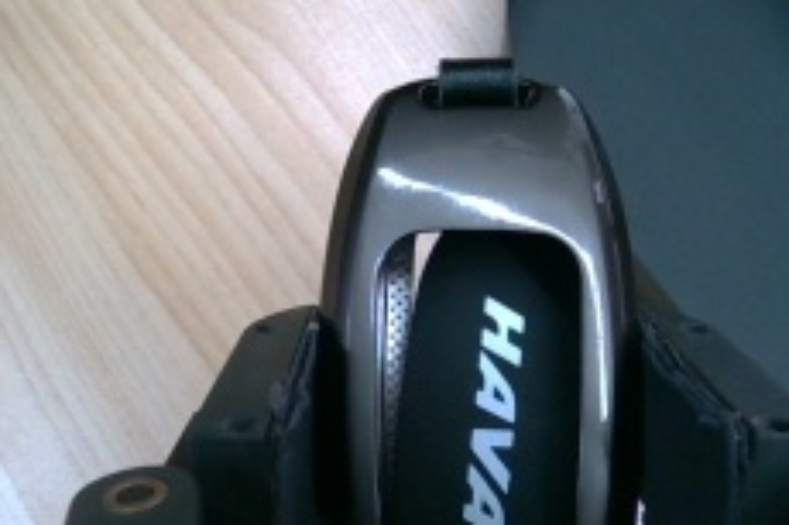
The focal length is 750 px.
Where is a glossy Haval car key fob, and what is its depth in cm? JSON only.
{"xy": [478, 485], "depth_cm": 8.3}
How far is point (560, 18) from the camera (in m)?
0.23
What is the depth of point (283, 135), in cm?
23.0
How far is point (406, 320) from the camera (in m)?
0.09
